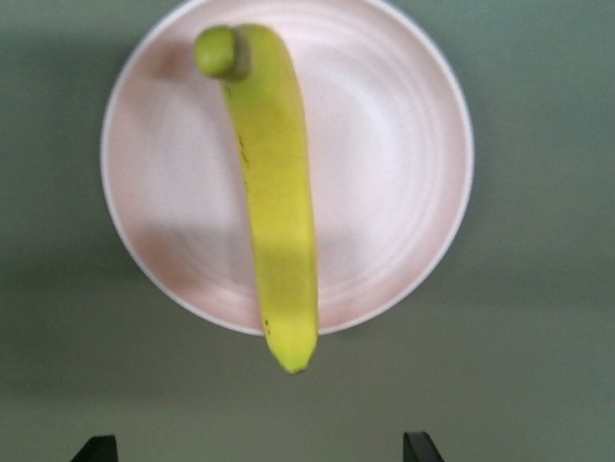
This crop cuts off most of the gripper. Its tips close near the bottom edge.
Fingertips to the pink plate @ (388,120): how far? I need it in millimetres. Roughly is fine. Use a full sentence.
The pink plate sits 176 millimeters from the gripper's fingertips.
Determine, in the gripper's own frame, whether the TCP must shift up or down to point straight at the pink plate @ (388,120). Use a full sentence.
In the gripper's frame, pointing straight at the pink plate @ (388,120) requires the gripper to move up.
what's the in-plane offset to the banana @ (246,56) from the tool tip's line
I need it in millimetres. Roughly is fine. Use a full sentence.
Centering the claw on the banana means moving it 7 millimeters left and 140 millimeters up.
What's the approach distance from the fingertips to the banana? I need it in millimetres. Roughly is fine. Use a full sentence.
For the fingertips to be even with the banana, the arm must advance 47 millimeters.
